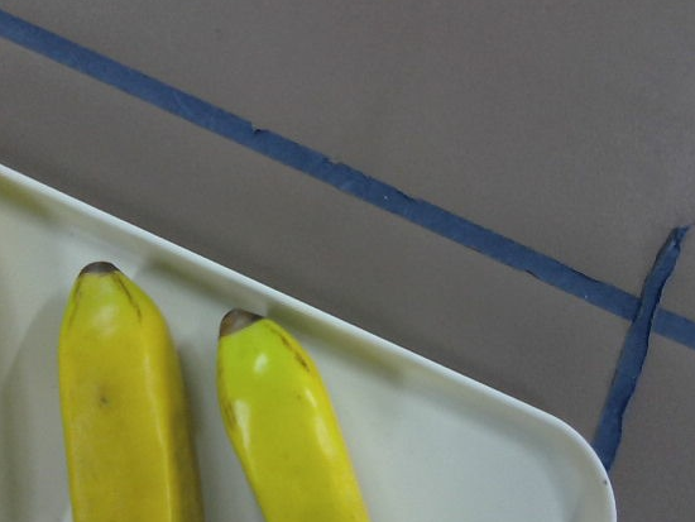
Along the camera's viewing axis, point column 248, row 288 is 209 millimeters out.
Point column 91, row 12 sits 228 millimeters from the camera.
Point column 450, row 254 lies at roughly 224 millimeters from the camera.
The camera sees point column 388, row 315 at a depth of 218 millimeters.
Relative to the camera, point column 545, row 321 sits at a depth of 223 millimeters.
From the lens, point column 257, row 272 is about 217 millimeters away.
